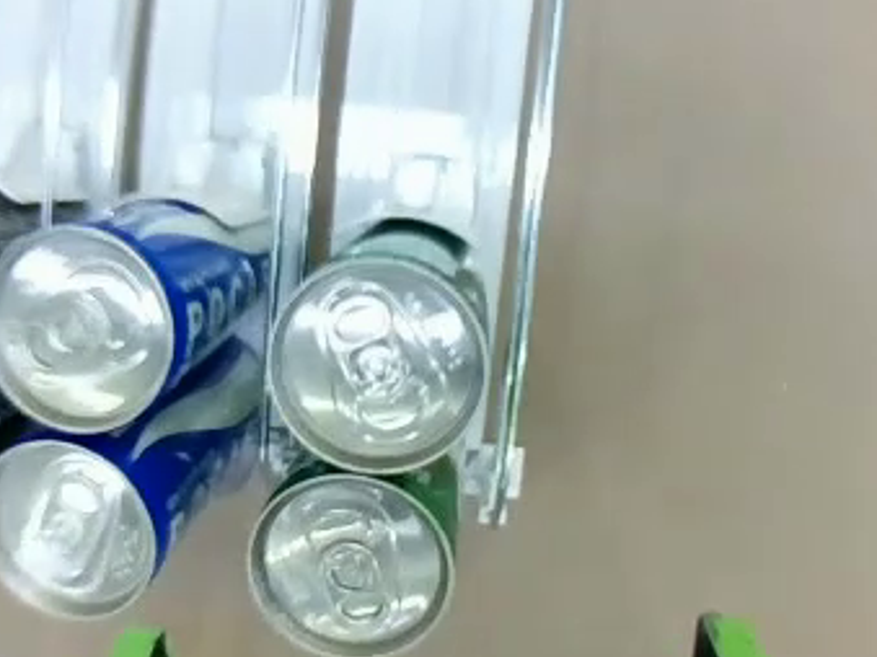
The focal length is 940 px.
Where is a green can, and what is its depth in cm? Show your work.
Pixel: (347, 549)
Edges: (249, 560), (454, 560)
Size in the image = 454 - 249 = 205 px
True size ≈ 5.0 cm
Depth = focal length * true size / size in the image = 940 * 5.0 / 205 = 22.9 cm
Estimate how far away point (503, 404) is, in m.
0.359
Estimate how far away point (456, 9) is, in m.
0.326
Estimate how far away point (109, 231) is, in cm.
21.3
